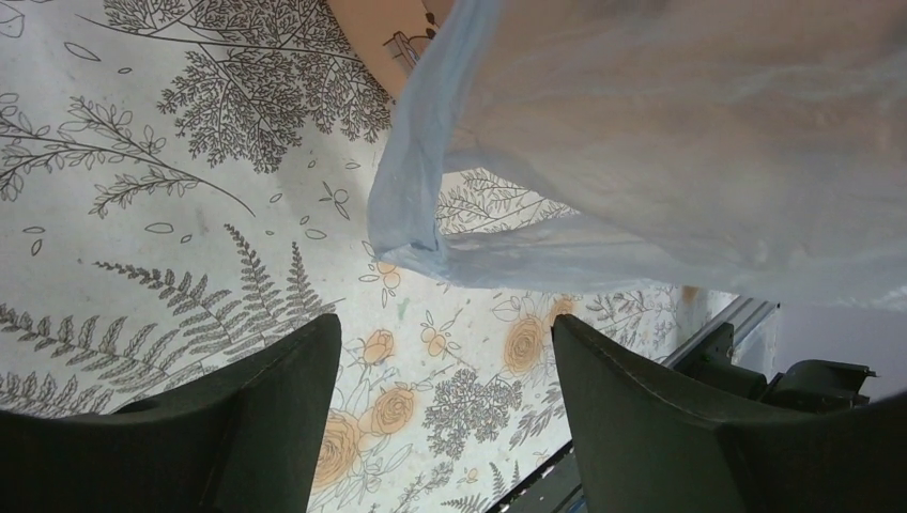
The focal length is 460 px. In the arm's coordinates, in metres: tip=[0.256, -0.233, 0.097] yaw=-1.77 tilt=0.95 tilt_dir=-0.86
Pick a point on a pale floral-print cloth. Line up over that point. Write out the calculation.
Pale floral-print cloth: at (197, 117)
Where the gripper would land: (331, 277)
Gap right in the picture ≈ -0.050 m
Gap up in the picture ≈ 0.067 m
Picture right, in the arm's axes = (cos(yaw), sin(yaw)) = (cos(-1.77), sin(-1.77)) = (-0.198, -0.980)
Picture up, in the arm's axes = (-sin(yaw), cos(yaw)) = (0.980, -0.198)
Move = gap right × picture right + gap up × picture up = -0.050 × (-0.198, -0.980) + 0.067 × (0.980, -0.198) = (0.076, 0.036) m
Target = tip + move = (0.256, -0.233) + (0.076, 0.036) = (0.332, -0.197) m
Distance to move = √(0.076² + 0.036²) = 0.084 m
Lined up before the move (within 0.02 m)? 0.084 ≥ 0.02, so no
